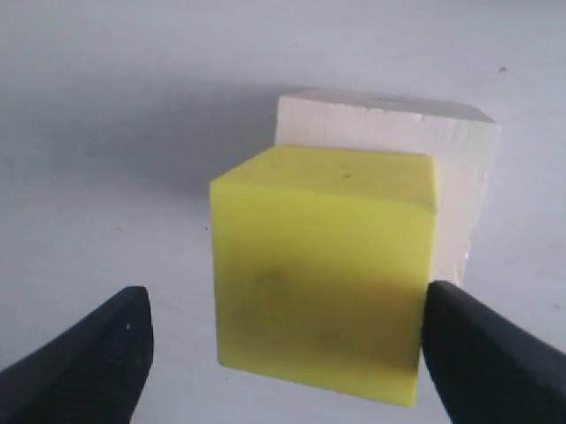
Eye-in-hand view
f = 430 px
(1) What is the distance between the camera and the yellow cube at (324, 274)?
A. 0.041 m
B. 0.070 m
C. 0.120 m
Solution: C
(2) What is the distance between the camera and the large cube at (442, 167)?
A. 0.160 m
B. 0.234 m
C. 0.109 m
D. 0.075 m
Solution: A
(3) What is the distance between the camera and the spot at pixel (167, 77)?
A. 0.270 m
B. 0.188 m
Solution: A
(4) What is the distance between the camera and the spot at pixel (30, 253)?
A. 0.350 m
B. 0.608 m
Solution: A
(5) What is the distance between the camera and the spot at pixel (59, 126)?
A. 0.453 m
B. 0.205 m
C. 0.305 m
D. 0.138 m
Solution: C
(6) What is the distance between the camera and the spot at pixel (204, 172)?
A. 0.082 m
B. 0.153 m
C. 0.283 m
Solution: C
